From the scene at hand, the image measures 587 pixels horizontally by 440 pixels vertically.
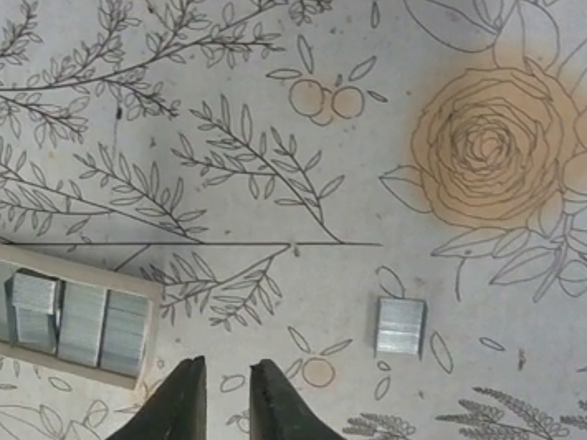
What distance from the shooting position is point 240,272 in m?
0.201

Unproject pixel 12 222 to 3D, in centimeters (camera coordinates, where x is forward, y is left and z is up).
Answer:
(20.4, 8.3, -0.1)

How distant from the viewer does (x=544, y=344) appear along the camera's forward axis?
7.83 inches

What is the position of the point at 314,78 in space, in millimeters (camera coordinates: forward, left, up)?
(189, -5, 36)

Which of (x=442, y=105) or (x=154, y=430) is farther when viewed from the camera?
(x=442, y=105)

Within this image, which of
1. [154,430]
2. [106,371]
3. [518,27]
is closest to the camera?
[154,430]

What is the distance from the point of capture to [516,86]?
0.608ft

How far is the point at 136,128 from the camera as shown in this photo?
0.195 m

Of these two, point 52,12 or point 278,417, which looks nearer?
point 278,417

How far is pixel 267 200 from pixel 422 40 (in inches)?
2.21

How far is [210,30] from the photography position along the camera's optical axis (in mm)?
188

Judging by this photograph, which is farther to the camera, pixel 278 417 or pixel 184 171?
pixel 184 171

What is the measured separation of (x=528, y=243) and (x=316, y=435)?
11.3 cm

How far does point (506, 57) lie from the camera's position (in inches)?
7.25

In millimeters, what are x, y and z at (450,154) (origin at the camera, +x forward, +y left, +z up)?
(190, -40, 16)

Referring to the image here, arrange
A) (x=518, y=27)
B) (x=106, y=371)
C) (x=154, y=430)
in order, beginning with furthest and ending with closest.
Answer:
(x=106, y=371) → (x=518, y=27) → (x=154, y=430)

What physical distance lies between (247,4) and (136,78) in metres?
0.035

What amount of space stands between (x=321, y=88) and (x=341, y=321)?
0.064 metres

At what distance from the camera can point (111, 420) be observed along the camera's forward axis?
0.216 m

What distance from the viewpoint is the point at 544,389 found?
202mm

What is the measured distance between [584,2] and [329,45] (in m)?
0.060

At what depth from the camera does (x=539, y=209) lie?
0.628 feet

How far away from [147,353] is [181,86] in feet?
0.246
